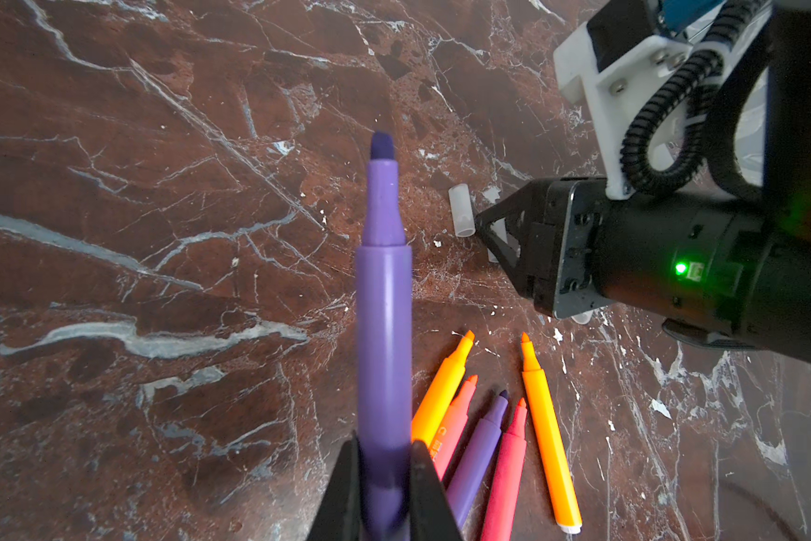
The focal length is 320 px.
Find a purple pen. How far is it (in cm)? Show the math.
Pixel: (383, 252)
Opposite edges: (356, 347), (411, 346)
Size in the image = √((411 − 356)² + (347 − 346)²) = 55 px
True size ≈ 1.4 cm
Distance from the camera = focal length × true size ÷ size in the image = 320 × 1.4 ÷ 55 = 8.1 cm
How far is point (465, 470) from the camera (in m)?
0.191
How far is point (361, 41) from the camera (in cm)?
25.6
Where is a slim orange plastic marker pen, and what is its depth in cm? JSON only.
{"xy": [554, 461], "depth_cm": 21.6}
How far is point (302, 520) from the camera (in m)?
0.158
